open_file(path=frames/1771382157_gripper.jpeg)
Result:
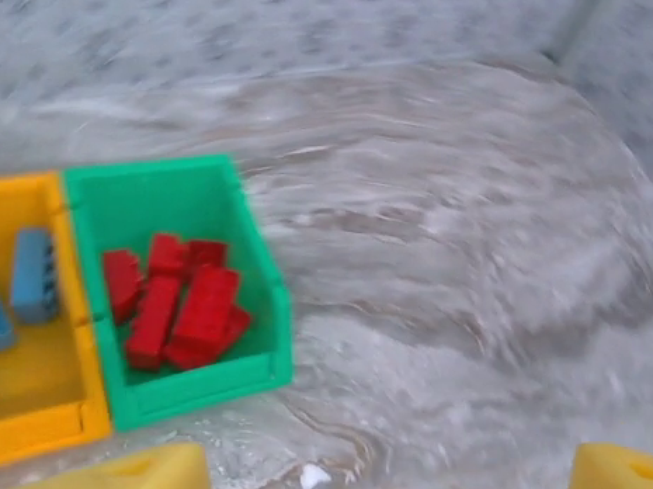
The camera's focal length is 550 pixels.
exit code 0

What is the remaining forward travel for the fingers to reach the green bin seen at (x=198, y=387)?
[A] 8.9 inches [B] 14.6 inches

A

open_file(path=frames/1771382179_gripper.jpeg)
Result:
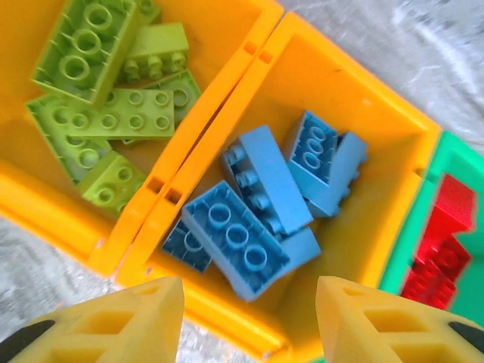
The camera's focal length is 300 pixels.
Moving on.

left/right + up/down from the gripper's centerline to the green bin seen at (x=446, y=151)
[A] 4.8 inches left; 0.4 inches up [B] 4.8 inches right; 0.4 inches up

B

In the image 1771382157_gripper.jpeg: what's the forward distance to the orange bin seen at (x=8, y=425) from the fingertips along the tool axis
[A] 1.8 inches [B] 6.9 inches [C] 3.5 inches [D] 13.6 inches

B

